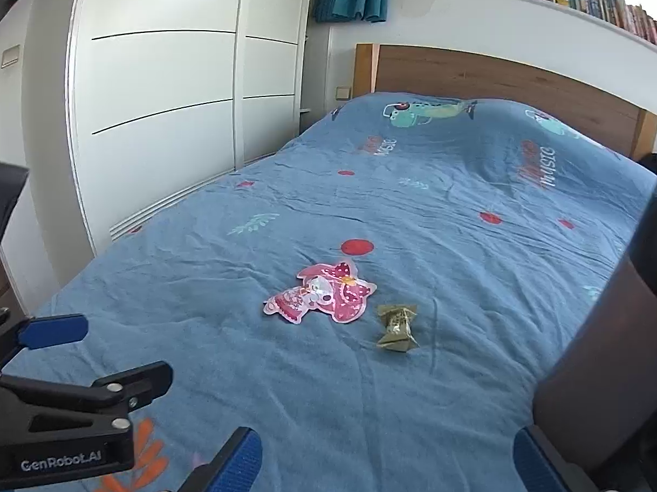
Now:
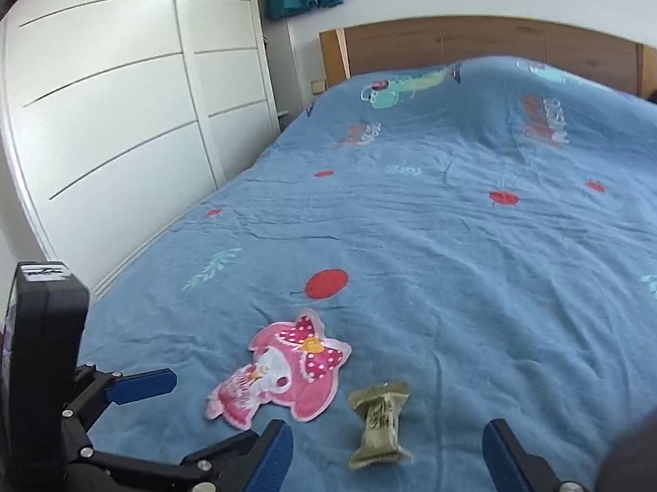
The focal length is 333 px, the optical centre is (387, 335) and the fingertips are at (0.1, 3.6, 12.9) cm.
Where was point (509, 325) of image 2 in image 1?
[483, 291]
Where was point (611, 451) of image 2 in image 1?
[546, 377]
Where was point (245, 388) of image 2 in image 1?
[299, 297]
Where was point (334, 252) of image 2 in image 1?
[361, 229]
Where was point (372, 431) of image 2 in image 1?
[394, 326]
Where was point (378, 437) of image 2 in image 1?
[399, 329]
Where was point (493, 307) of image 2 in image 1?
[473, 280]
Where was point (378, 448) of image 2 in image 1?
[398, 334]
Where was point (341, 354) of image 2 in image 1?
[369, 289]
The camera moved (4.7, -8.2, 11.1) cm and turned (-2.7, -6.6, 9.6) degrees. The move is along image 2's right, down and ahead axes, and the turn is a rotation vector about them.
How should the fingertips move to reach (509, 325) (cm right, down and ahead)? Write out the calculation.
Same point in image 1: (483, 291)
Lens distortion: small
Corrected for the turn = (483, 291) rotated by (2.7, 6.6, -9.6) degrees = (516, 253)
Shift in y = 253 − 325 = -72 px
Pixels from centre = 253 − 335 = -82 px
Depth = (focal length × move down − pixels from centre × move ahead) ÷ shift = (333 × (-8.2) − (-82) × 11.1) ÷ (-72) = (-2730.6 − (-910.2)) ÷ (-72) = -1820.4 ÷ (-72) = 25.3 cm
Right of the camera ≈ 9.7 cm
Down from the camera ≈ -0.9 cm
From the fingertips = (right, down, depth) − fingertips = (9.7, -0.9, 25.3) − (0.1, 3.6, 12.9) = (9.6, -4.5, 12.4) cm
Between the fingers? no
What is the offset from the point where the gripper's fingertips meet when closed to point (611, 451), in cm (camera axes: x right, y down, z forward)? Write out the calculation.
Same point in image 1: (546, 377)
Lens distortion: too large to triangulate
Depth by eye ≈ 16.8 cm
Right of the camera ≈ 14.3 cm
Down from the camera ≈ 7.4 cm
From the fingertips = (right, down, depth) − fingertips = (14.3, 7.4, 16.8) − (0.1, 3.6, 12.9) = (14.2, 3.8, 3.9) cm
Between the fingers? no
